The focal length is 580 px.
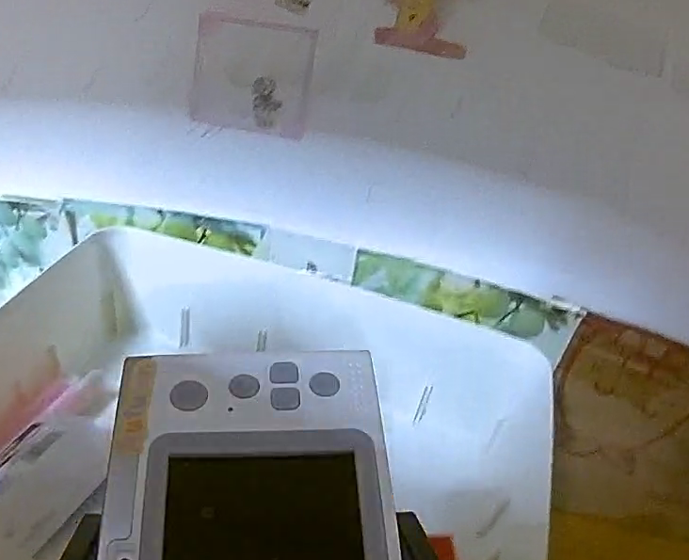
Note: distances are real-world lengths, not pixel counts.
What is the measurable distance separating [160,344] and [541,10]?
0.340 m

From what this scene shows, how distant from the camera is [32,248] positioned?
41.1cm

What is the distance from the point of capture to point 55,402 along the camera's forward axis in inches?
13.10

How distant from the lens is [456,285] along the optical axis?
0.372 metres

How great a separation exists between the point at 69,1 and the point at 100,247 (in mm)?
173

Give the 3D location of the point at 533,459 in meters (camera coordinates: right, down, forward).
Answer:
(0.102, 0.090, 0.284)

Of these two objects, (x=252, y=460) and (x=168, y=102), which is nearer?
(x=252, y=460)

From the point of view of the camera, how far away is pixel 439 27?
0.985 ft

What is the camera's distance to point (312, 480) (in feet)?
0.329

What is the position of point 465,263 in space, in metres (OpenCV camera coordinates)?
(0.077, -0.012, 0.367)

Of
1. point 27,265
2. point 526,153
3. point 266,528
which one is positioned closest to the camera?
point 266,528

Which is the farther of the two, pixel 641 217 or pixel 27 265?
pixel 27 265

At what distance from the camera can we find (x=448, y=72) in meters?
0.313

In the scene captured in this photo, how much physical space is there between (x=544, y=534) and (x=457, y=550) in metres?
0.103

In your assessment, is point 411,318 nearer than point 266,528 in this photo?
No

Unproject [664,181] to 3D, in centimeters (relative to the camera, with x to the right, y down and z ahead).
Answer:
(19.8, -6.7, 31.7)

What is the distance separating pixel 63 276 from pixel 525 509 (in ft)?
1.009

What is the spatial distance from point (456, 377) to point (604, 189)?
0.153m

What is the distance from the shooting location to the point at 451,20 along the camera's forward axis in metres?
0.297

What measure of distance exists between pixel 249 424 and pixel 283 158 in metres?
0.269

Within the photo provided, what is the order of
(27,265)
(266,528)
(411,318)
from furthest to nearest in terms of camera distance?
1. (27,265)
2. (411,318)
3. (266,528)

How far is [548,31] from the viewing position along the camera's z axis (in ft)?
0.953

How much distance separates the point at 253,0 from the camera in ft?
1.007
